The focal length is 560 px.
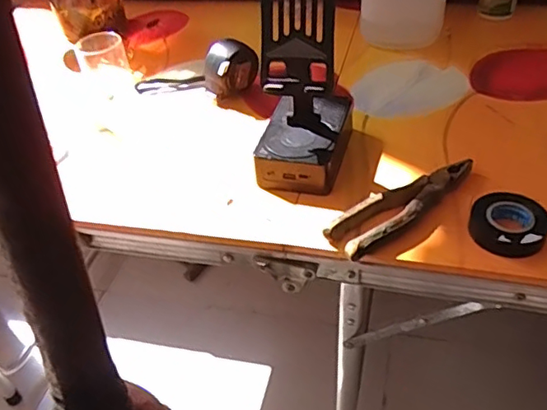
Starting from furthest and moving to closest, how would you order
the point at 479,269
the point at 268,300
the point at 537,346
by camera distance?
1. the point at 268,300
2. the point at 537,346
3. the point at 479,269

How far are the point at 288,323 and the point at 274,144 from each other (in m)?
0.605

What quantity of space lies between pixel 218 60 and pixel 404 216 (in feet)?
0.996

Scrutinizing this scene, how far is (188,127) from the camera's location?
70.2cm

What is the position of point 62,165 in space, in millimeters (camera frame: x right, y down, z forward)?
(-233, -44, 613)

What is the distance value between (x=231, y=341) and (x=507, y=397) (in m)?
0.521

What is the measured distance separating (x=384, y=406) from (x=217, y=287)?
41.5 centimetres

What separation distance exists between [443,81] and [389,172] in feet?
0.603

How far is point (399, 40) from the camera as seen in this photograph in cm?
73.4

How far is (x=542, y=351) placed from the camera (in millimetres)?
907

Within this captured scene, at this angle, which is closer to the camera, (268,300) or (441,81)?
(441,81)

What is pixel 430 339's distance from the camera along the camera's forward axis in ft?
3.131

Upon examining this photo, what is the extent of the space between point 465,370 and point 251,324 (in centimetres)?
41.1

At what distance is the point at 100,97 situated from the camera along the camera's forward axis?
0.695 meters

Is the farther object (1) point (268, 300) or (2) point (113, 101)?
(1) point (268, 300)

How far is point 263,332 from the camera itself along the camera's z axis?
43.38 inches

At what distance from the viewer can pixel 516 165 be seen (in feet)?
1.786

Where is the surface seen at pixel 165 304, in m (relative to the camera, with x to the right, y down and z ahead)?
(-0.232, 0.212, 1.189)

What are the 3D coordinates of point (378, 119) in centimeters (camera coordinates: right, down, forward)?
(11.7, -9.5, 61.7)

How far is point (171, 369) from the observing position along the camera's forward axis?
40.13 inches

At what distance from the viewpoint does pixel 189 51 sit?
0.791 metres

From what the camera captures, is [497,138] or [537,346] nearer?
[497,138]

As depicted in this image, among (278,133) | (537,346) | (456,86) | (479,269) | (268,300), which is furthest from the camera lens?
(268,300)
